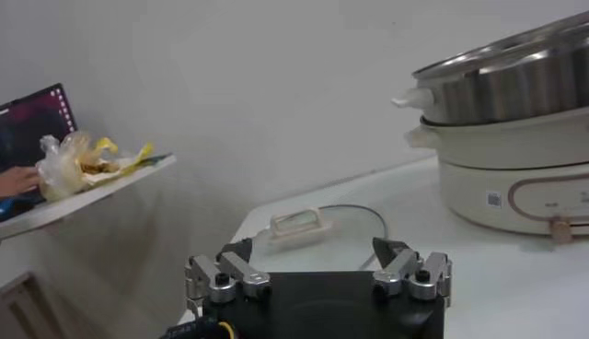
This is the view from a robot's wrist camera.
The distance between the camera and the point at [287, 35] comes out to 0.71 m.
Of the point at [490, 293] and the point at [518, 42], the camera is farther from the point at [518, 42].
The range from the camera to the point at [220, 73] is 0.75 m.
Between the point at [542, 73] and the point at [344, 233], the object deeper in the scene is the point at [344, 233].
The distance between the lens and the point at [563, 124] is 0.30 m.
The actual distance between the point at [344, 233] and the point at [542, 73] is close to 0.35 m.
